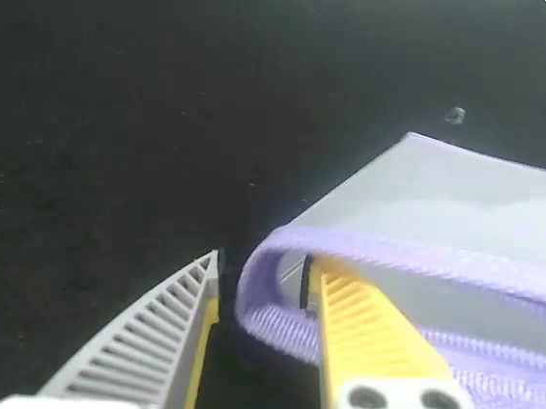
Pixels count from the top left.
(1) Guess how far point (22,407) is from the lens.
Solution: 7cm.
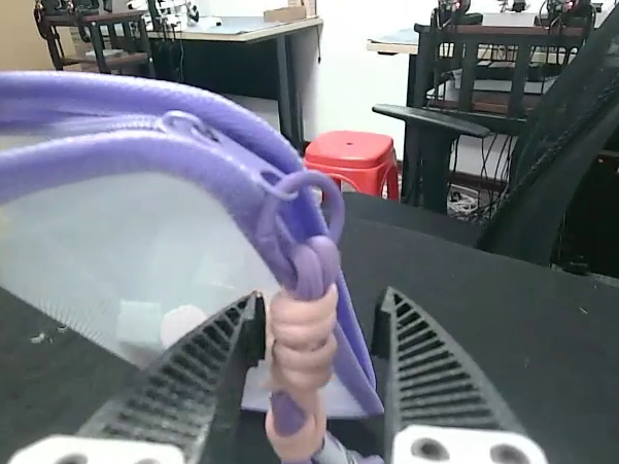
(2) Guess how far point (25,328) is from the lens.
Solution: 34cm.
